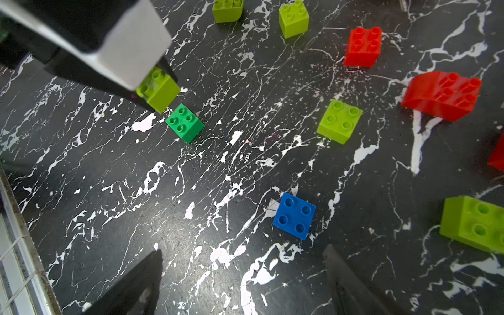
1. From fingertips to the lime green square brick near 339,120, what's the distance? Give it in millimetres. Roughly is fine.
Approximately 156 mm.
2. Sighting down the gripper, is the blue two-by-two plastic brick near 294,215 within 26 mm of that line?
No.
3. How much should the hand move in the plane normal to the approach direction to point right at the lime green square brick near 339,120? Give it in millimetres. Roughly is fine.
95 mm right / 41 mm up.
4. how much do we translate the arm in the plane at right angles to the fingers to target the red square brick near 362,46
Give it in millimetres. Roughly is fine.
130 mm right / 106 mm up.
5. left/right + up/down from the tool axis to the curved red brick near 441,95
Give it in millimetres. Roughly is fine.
183 mm right / 64 mm up.
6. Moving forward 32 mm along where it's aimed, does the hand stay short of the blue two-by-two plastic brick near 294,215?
Yes.
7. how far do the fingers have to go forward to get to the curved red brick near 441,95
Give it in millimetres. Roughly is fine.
Approximately 112 mm.
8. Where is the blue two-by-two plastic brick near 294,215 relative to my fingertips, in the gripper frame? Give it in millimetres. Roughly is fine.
46 mm right / 30 mm down / 64 mm forward.
